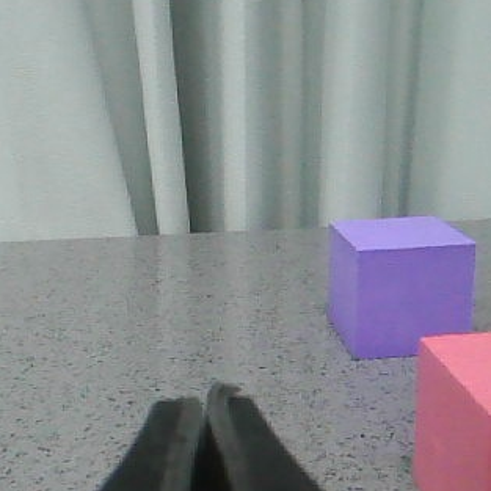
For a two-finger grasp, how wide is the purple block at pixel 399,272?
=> ~3.1 in
